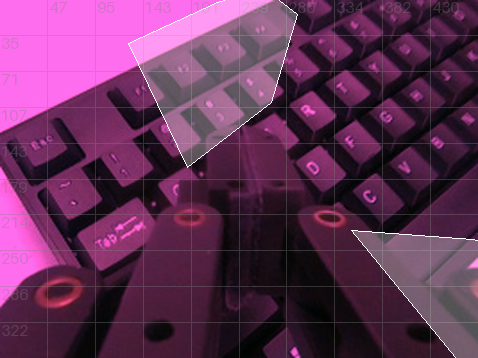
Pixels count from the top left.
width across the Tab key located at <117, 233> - 14 mm.
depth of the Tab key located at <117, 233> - 115 mm.
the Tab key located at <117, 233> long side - 23 mm.
